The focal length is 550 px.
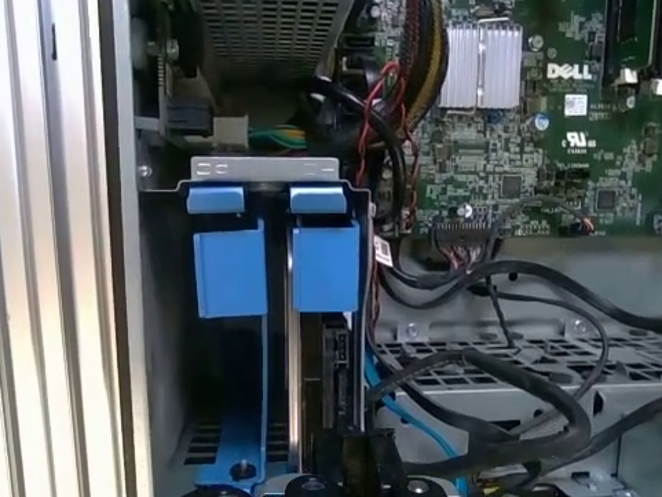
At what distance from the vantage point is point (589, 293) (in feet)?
1.079

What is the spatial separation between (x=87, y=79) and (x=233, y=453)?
0.218 meters

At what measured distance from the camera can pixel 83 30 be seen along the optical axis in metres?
0.299

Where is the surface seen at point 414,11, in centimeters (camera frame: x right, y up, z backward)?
(3.4, 9.7, -23.2)

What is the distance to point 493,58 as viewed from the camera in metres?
0.302

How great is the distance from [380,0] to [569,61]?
0.112 metres

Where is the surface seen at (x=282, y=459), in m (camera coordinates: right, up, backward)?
(-0.018, -0.080, -0.201)

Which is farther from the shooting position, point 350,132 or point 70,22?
point 70,22

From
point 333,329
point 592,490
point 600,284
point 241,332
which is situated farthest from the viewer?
point 600,284

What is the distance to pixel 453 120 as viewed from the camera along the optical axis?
1.008 feet

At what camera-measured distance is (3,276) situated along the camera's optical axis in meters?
0.297

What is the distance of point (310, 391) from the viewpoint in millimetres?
174

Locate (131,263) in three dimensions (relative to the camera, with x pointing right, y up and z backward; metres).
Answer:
(-0.055, -0.004, -0.147)

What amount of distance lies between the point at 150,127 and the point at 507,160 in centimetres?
21.5

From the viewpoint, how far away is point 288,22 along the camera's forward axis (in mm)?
196

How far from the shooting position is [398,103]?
0.240m

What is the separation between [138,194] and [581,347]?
0.861 feet

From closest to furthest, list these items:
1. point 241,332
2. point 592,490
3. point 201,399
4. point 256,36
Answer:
point 256,36
point 592,490
point 201,399
point 241,332

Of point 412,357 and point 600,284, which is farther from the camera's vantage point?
point 600,284

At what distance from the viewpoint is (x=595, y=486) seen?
23.9 cm

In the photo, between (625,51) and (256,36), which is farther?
(625,51)

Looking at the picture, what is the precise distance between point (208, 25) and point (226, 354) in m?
0.172

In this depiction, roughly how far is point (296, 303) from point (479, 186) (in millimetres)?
182
